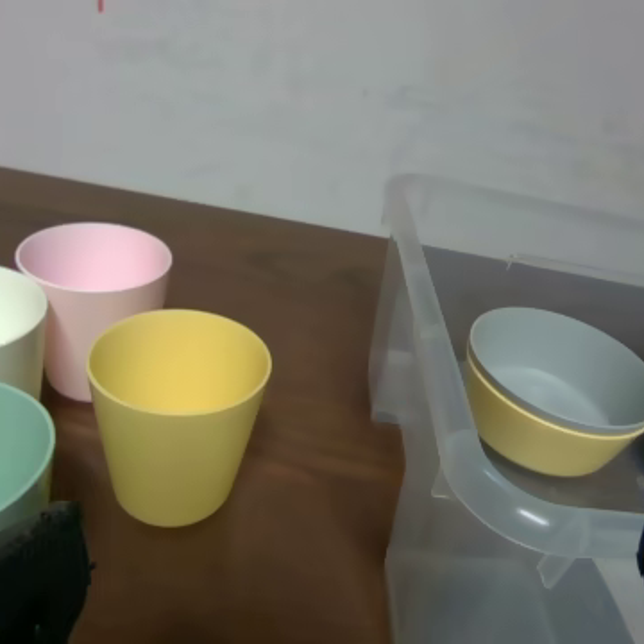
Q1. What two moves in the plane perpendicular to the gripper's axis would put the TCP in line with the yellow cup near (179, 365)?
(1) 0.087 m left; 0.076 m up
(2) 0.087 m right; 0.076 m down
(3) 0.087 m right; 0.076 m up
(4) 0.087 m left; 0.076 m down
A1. (4)

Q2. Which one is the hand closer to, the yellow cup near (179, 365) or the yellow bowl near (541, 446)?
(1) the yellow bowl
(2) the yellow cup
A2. (2)

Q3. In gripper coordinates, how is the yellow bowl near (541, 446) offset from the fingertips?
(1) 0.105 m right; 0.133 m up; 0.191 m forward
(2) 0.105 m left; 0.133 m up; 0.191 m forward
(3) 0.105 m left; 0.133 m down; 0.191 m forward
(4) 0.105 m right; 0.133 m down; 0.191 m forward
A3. (4)

